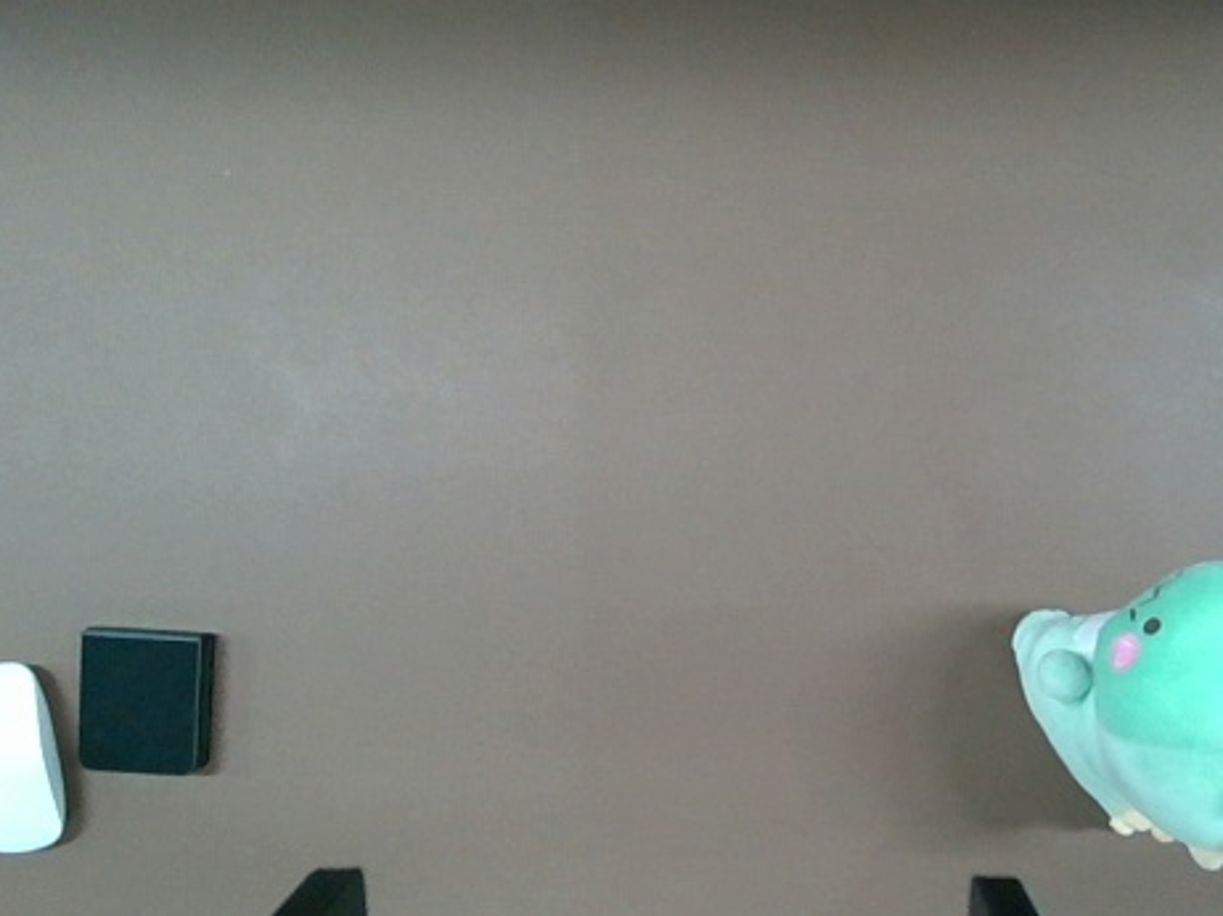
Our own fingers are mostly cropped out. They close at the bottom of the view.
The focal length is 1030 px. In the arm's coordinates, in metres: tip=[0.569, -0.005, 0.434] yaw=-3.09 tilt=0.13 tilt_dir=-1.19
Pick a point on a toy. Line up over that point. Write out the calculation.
Toy: pixel (1195, 702)
Going straight down, the gripper lands at: (753, 637)
Offset right in the image ≈ 0.188 m
Offset up in the image ≈ -0.012 m
Image right, in the arm's axes = (cos(yaw), sin(yaw)) = (cos(-3.09), sin(-3.09)) = (-0.999, -0.052)
Image up, in the arm's axes = (-sin(yaw), cos(yaw)) = (0.052, -0.999)
Move = offset right · image right + offset up · image up = 0.188 · (-0.999, -0.052) + (-0.012) · (0.052, -0.999) = (-0.188, 0.002) m
New position = tip + move = (0.569, -0.005) + (-0.188, 0.002) = (0.381, -0.003) m
Length of the move = √((-0.188)² + 0.002²) = 0.188 m
Lined up before the move (within 0.02 m)? 0.188 ≥ 0.02, so no
